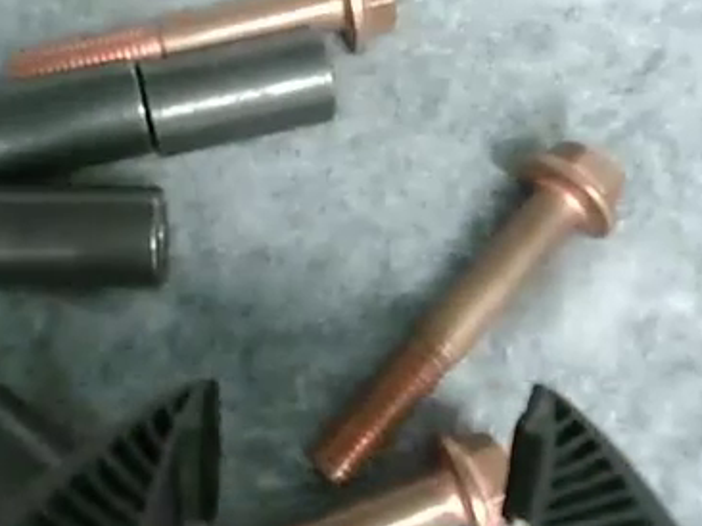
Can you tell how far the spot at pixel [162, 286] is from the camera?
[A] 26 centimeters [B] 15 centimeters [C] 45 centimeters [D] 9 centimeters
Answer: B
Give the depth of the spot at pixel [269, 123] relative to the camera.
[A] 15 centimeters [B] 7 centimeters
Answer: A
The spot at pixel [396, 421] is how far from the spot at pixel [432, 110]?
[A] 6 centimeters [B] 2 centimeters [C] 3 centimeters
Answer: A
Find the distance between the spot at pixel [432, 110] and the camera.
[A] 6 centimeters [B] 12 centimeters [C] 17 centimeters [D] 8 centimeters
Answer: C
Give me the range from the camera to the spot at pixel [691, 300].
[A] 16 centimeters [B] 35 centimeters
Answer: A
